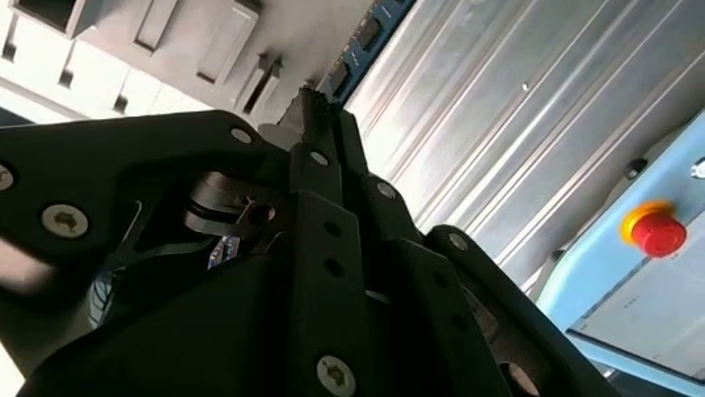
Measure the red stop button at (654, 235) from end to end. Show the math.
Real size ≈ 3.6 cm
Edge pixels: (638, 205), (665, 256)
Size in pixels = sqrt((665 - 638)^2 + (256 - 205)^2) = 58 px
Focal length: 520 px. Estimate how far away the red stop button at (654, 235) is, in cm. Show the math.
Depth = focal length * real size / size in pixels = 520 * 3.6 / 58 = 32.3 cm
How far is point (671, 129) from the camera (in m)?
0.359
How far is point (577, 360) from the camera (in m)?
0.100
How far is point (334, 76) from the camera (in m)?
0.169
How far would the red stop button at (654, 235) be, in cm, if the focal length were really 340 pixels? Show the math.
Depth = focal length * real size / size in pixels = 340 * 3.6 / 58 = 21.1 cm
